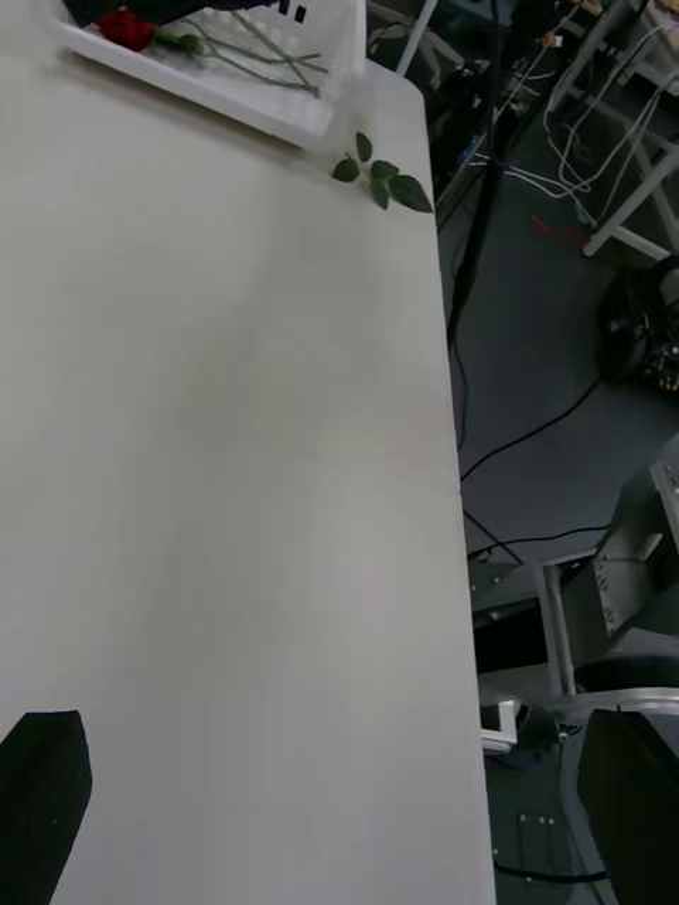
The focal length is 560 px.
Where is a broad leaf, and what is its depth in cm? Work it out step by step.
Location: (410, 193)
Opposite edges: (389, 182), (429, 202)
Size in pixels = √((429 - 389)² + (202 - 182)²) = 45 px
True size ≈ 6.5 cm
Distance from the camera = focal length × true size / size in pixels = 560 × 6.5 / 45 = 80.9 cm
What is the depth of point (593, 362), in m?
2.22
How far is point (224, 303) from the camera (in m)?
0.53
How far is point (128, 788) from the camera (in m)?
0.31
